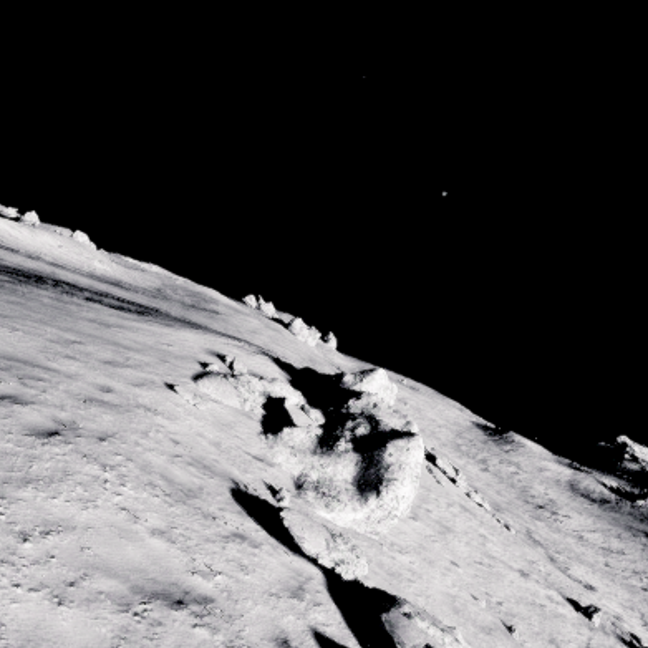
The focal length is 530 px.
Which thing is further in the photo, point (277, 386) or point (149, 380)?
point (277, 386)

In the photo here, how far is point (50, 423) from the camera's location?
782cm

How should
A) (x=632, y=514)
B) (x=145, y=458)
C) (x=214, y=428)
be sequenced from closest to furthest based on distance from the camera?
(x=145, y=458), (x=214, y=428), (x=632, y=514)

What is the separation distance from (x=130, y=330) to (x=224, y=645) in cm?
1219

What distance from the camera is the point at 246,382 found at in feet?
51.3

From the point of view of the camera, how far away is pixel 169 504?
25.3 ft

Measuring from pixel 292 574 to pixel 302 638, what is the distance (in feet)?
4.84

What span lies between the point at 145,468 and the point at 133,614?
309 centimetres

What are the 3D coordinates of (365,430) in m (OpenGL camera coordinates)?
(1.03, -2.68, -13.68)

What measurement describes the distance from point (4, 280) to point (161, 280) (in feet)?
157

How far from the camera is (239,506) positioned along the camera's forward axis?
9.23m

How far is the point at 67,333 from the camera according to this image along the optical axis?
12.8 m

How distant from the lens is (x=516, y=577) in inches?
687

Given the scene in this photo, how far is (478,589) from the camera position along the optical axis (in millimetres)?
14327

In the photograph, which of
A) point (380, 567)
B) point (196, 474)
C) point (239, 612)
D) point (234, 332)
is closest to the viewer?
point (239, 612)

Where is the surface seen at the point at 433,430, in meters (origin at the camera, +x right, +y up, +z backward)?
(14.09, -13.69, -70.11)

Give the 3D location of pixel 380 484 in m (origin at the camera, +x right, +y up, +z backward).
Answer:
(1.27, -3.67, -12.45)

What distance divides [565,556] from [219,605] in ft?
124

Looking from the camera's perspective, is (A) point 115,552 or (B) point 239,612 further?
(B) point 239,612

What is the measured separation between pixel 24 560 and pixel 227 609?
7.62 feet

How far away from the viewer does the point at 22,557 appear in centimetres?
502

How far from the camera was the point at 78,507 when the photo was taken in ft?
20.5

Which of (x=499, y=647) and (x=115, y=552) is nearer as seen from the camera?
(x=115, y=552)
